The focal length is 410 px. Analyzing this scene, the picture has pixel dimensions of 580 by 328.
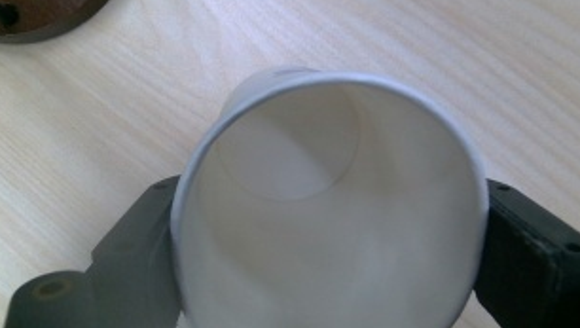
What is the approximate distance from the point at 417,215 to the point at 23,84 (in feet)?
0.549

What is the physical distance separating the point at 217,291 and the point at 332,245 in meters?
0.048

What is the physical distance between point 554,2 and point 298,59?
0.105 metres

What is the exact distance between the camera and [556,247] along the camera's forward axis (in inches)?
2.66

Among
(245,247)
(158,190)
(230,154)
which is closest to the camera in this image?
(158,190)

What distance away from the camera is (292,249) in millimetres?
128

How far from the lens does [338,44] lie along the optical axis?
16.9 cm

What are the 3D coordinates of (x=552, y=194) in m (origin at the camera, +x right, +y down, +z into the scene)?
(0.107, 0.012, 0.167)

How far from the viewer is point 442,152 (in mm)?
88

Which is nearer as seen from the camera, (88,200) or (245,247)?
(245,247)

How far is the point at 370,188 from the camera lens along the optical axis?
5.34 inches

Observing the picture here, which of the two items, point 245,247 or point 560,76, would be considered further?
point 560,76

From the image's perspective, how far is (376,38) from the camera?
16.8 cm

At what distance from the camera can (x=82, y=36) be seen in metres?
0.172

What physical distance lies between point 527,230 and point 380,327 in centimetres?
3.9

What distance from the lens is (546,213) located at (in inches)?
3.14

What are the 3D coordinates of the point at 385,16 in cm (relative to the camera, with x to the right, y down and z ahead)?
(3.9, -6.0, 16.8)
